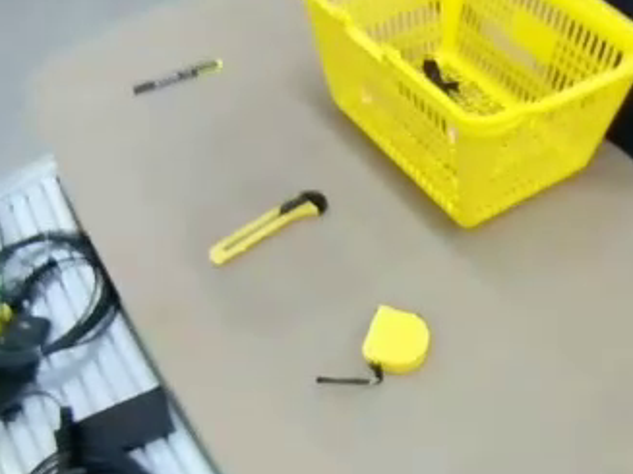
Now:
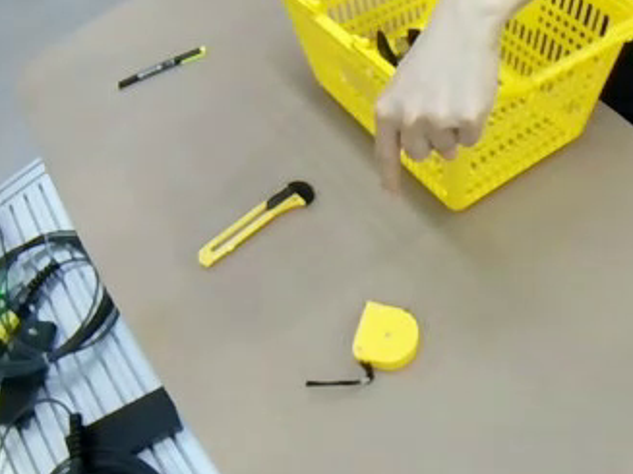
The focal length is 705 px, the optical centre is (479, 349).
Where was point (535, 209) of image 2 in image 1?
[541, 231]
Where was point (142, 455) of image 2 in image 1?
[133, 454]
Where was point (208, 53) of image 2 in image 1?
[224, 66]
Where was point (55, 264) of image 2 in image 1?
[52, 261]
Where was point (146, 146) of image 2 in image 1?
[160, 148]
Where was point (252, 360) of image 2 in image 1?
[260, 357]
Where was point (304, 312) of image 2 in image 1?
[315, 314]
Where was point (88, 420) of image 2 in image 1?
[78, 416]
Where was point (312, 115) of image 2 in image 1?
[327, 131]
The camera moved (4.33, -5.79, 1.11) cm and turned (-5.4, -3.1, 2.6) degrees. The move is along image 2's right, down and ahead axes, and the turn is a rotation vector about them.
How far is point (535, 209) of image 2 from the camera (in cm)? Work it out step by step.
In image 1: (541, 231)
Lens distortion: small
Corrected for the turn = (541, 231) rotated by (5.4, 3.1, -2.6) degrees = (574, 157)
Parallax in y = 157 - 209 = -52 px
Pixels from centre = 157 - 349 = -192 px
Depth = (focal length · move down - pixels from centre · move ahead) / parallax = (705 · (-5.79) - (-192) · 1.11) / (-52) = (-4081.95 - (-213.12)) / (-52) = -3868.83 / (-52) = 74.4 cm
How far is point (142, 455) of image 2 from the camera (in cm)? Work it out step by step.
In image 1: (133, 454)
Lens distortion: too large to triangulate
Depth ≈ 76.2 cm
